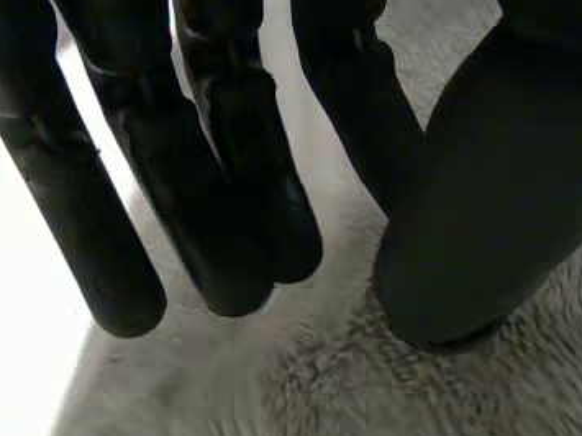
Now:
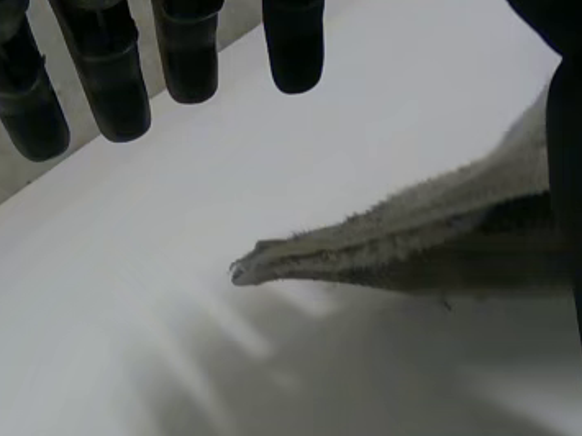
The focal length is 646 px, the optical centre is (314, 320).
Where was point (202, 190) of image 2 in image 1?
[47, 239]
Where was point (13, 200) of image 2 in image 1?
out of view
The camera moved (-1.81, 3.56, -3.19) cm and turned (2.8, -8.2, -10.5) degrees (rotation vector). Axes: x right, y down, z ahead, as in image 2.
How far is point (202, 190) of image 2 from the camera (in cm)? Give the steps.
Same point in image 1: (47, 239)
Lens distortion: small
With the camera's turn undone = (47, 239) rotated by (-2.8, 8.2, 10.5) degrees = (166, 237)
Shift in y = 237 - 190 = 47 px
Pixels from centre = 237 - 320 = -83 px
Depth = (focal length * move down - pixels from centre * move ahead) / shift = (646 * 3.56 - (-83) * (-3.19)) / 47 = (2299.76 - 264.77) / 47 = 2034.99 / 47 = 43.3 cm
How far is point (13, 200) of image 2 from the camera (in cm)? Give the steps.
Same point in image 1: out of view, so can't triangulate
Depth by eye ≈ 58.5 cm
